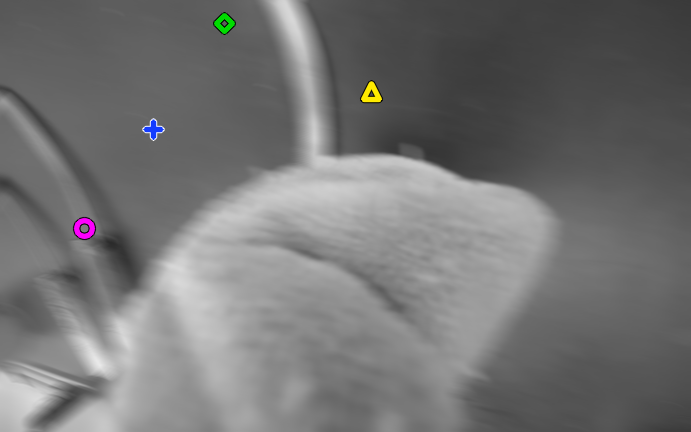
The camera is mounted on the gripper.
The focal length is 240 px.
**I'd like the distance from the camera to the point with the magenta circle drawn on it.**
24.6 cm

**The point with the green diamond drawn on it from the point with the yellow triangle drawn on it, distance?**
9.0 cm

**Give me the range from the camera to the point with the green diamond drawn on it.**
13.3 cm

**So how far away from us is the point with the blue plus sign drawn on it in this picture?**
17.3 cm

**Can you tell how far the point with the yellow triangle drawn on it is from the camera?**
12.3 cm

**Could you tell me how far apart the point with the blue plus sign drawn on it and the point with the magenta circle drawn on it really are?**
16.5 cm

